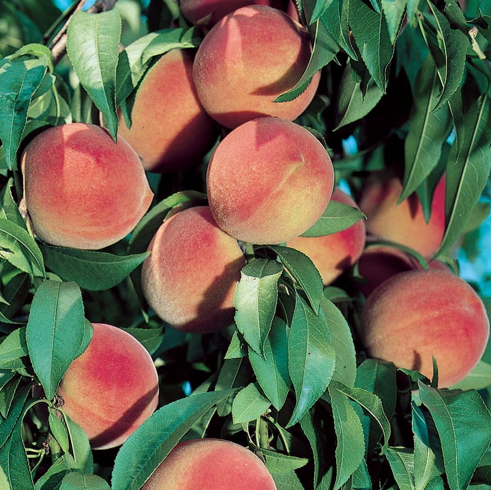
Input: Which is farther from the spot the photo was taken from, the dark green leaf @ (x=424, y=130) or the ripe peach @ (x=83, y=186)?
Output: the dark green leaf
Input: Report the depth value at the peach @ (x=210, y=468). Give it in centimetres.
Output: around 53.5 centimetres
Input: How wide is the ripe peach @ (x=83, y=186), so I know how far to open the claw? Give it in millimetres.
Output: around 77 millimetres
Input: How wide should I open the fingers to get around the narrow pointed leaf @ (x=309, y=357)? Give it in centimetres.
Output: around 2.5 centimetres
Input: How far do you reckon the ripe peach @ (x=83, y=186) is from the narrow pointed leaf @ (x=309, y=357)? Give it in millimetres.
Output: around 170 millimetres
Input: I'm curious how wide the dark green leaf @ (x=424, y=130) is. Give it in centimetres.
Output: around 2.7 centimetres
